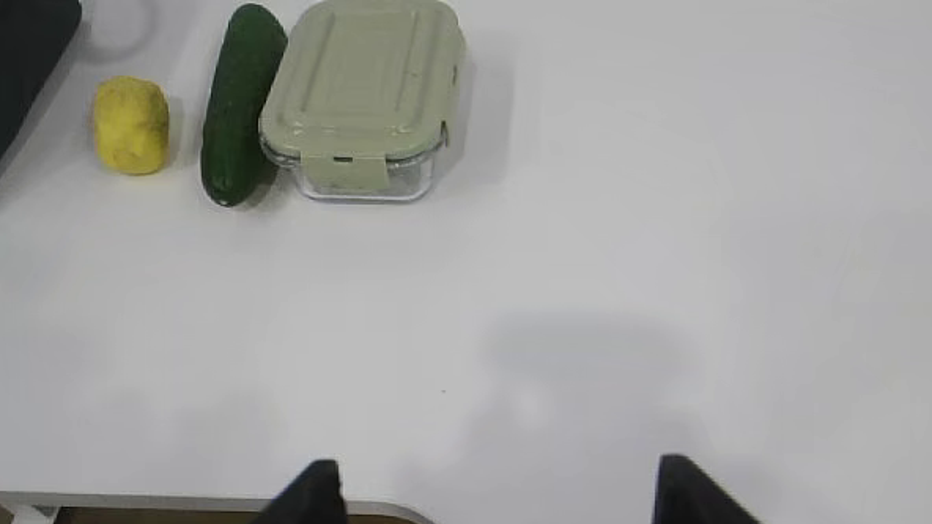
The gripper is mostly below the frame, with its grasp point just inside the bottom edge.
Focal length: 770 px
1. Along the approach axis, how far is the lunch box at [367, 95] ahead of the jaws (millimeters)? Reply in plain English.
Looking down the gripper's axis, the fingertips are behind the lunch box at [367, 95] by 354 mm.
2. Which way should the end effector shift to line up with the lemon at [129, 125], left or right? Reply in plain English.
With respect to the fingers, the lemon at [129, 125] is located on the left.
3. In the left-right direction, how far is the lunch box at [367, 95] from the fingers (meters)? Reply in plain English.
Centering the tool tip on the lunch box at [367, 95] calls for a sideways translation of 0.063 m to the left.
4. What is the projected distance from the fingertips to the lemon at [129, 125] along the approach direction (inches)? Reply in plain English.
The axial distance from the jaws to the lemon at [129, 125] is 14.8 in.
